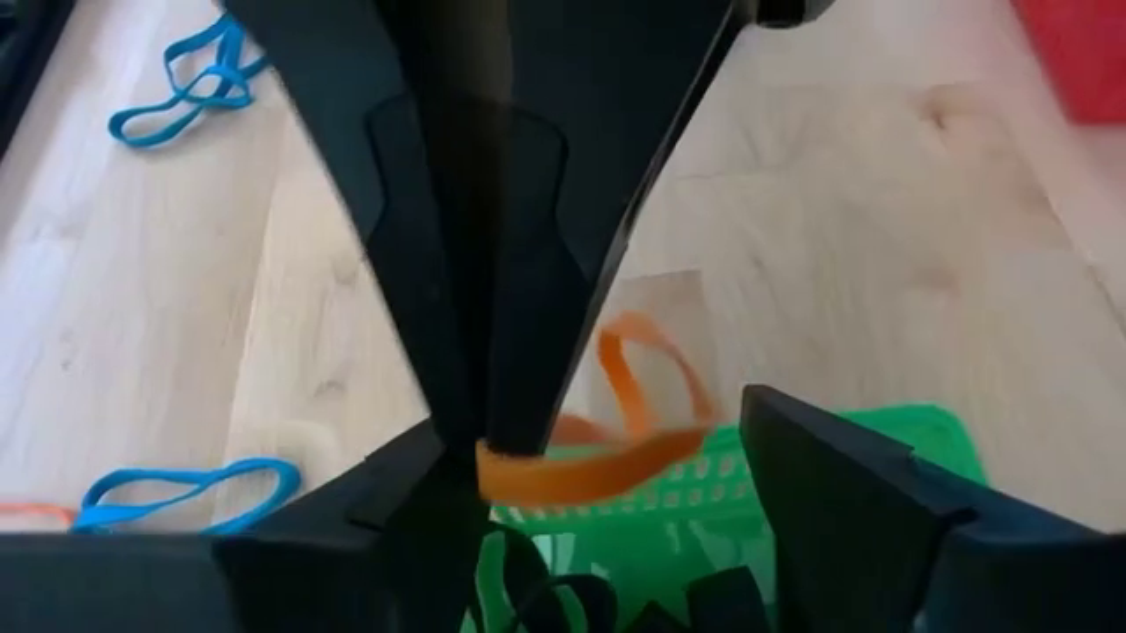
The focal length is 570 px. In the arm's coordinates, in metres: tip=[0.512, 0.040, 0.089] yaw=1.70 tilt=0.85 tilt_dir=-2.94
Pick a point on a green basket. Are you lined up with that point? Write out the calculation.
Green basket: pixel (681, 530)
Where the gripper would land if it went straight down: (620, 421)
Gap right in the image ~ 0.016 m
Gap up in the image ~ -0.009 m
Image right, in the arm's axes = (cos(yaw), sin(yaw)) = (cos(1.70), sin(1.70)) = (-0.129, 0.992)
Image up, in the arm's axes = (-sin(yaw), cos(yaw)) = (-0.992, -0.129)
Move = gap right * image right + gap up * image up = 0.016 * (-0.129, 0.992) + (-0.009) * (-0.992, -0.129) = (0.007, 0.017) m
Goal = tip + move = (0.512, 0.040) + (0.007, 0.017) = (0.519, 0.057) m
Distance to move = sqrt(0.007**2 + 0.017**2) = 0.018 m
Lined up (within 0.02 m)? 0.018 < 0.02, so yes
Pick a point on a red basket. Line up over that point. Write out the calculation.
Red basket: pixel (1081, 64)
Where the gripper would land if it went straight down: (620, 421)
Gap right in the image ~ 0.184 m
Gap up in the image ~ 0.157 m
Image right, in the arm's axes = (cos(yaw), sin(yaw)) = (cos(1.70), sin(1.70)) = (-0.129, 0.992)
Image up, in the arm's axes = (-sin(yaw), cos(yaw)) = (-0.992, -0.129)
Move = gap right * image right + gap up * image up = 0.184 * (-0.129, 0.992) + 0.157 * (-0.992, -0.129) = (-0.179, 0.162) m
Goal = tip + move = (0.512, 0.040) + (-0.179, 0.162) = (0.333, 0.202) m
Distance to move = sqrt((-0.179)**2 + 0.162**2) = 0.241 m
Lined up to begin with (within 0.02 m)? 0.241 >= 0.02, so no
